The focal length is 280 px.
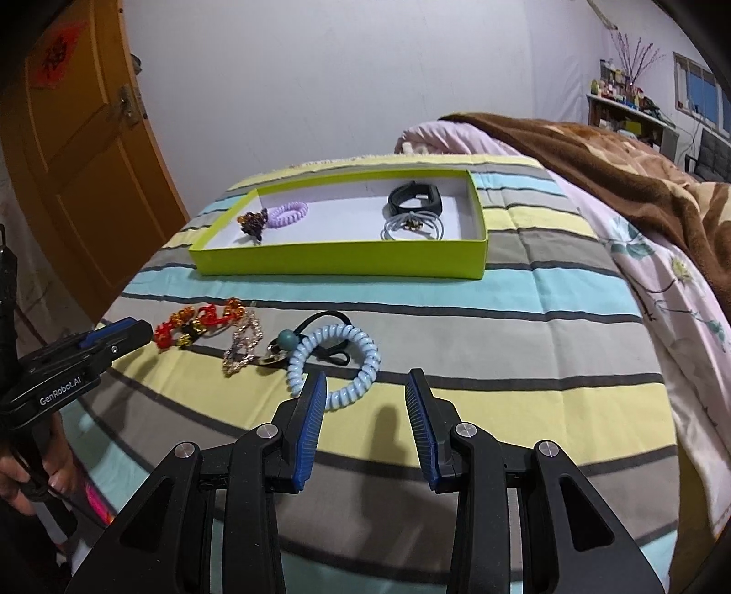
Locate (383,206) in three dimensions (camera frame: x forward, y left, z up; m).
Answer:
(0.294, -0.022, 0.109)

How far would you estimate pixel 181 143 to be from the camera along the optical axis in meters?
0.963

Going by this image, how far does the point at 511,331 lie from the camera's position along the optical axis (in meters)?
0.158

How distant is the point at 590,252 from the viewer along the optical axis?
0.189 meters

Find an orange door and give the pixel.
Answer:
[87,151]

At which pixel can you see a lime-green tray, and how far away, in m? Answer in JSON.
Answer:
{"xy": [337, 262], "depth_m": 0.213}

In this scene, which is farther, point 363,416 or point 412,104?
point 412,104

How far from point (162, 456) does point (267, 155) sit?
4.424 feet

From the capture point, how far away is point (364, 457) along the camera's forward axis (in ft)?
0.405

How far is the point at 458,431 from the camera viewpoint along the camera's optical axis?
7.6cm

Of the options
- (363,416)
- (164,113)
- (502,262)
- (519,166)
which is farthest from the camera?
(164,113)

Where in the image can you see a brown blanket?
(617, 156)

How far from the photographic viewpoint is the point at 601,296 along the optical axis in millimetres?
157

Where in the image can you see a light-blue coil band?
(337, 360)

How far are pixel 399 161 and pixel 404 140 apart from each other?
1.245 ft

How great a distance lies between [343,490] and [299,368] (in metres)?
0.075

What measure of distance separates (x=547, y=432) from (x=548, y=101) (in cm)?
209.3

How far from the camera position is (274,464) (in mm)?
69

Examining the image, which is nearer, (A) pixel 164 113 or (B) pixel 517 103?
(A) pixel 164 113

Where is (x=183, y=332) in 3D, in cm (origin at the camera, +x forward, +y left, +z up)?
(19.9, 14.9, -2.1)

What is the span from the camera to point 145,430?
0.470 feet
